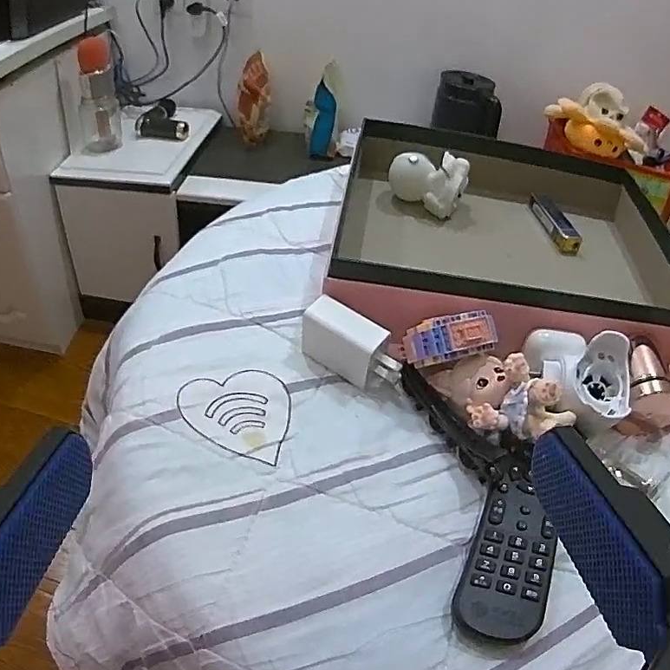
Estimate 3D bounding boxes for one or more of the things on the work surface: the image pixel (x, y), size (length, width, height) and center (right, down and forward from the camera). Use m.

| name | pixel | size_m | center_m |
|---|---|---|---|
| white power adapter | [344, 341] | [0.060, 0.022, 0.034] | [0.009, 0.009, 0.320] |

